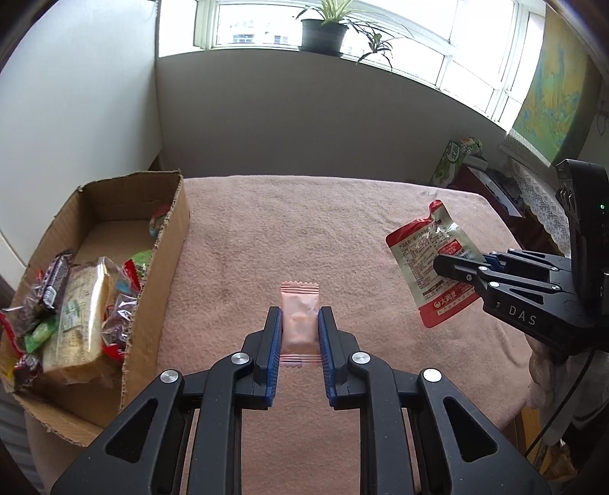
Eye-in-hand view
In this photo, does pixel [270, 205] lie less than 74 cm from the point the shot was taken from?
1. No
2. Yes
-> 2
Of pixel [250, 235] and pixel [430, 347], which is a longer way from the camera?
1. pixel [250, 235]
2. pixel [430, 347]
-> 1
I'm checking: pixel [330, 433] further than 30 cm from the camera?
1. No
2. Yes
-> 1
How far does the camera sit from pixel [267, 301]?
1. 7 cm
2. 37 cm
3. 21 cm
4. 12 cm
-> 3
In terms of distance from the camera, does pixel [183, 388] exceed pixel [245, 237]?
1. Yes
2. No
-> 2
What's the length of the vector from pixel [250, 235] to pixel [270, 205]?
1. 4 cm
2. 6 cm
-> 2
